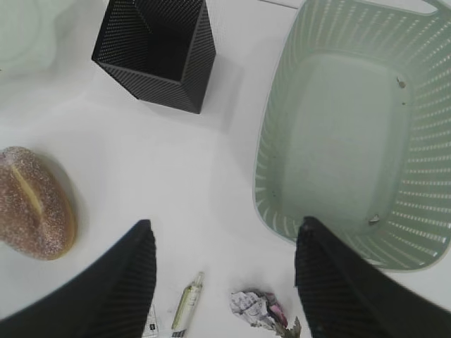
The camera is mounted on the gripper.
Where is the black pen holder at (156, 53) left-right relative to the gripper fingers, and how far? Left by 6.6 centimetres.
What distance along the pointing axis separates the jaws from the pale green basket at (275, 141)? 22.4 centimetres.
From the hand camera, give the black pen holder at (156, 53)'s vertical offset from the gripper centerline. Up by 1.9 centimetres.
Where is the pale green basket at (275, 141) left-right relative to the gripper fingers, and how far? Right by 5.7 centimetres.
If the gripper moves 20 centimetres in the direction it points, is it still short of the black pen holder at (156, 53), or not? Yes.
